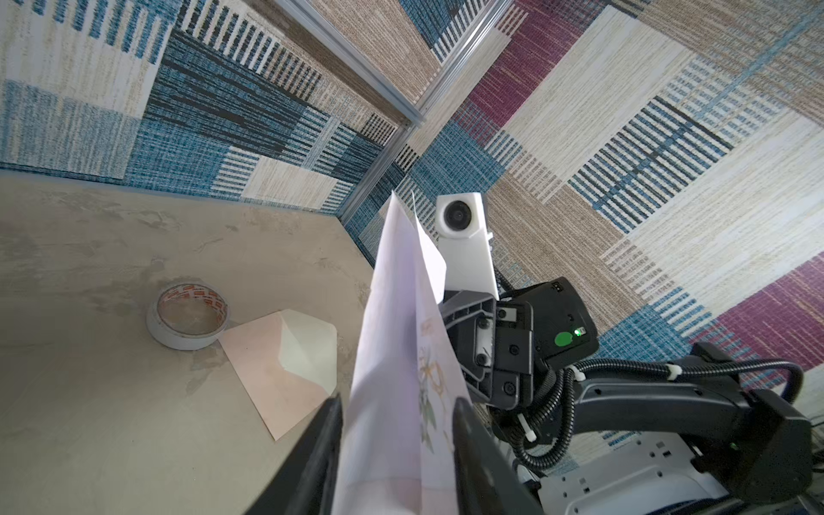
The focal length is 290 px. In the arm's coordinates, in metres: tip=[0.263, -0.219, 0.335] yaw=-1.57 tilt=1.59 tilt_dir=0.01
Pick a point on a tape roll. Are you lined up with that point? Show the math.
Tape roll: at (187, 317)
Spot straight below the gripper: below the picture
Error right in the picture ≈ -0.124 m
Error up in the picture ≈ 0.265 m
Picture right, in the arm's axes = (cos(yaw), sin(yaw)) = (cos(-1.57), sin(-1.57)) = (0.001, -1.000)
Picture up, in the arm's axes = (-sin(yaw), cos(yaw)) = (1.000, 0.001)
Move = error right × picture right + error up × picture up = -0.124 × (0.001, -1.000) + 0.265 × (1.000, 0.001) = (0.265, 0.124) m
Target = tip + move = (0.263, -0.219) + (0.265, 0.124) = (0.528, -0.095) m
Length of the move = √(0.265² + 0.124²) = 0.293 m
Lined up (within 0.02 m)? 0.293 ≥ 0.02, so no
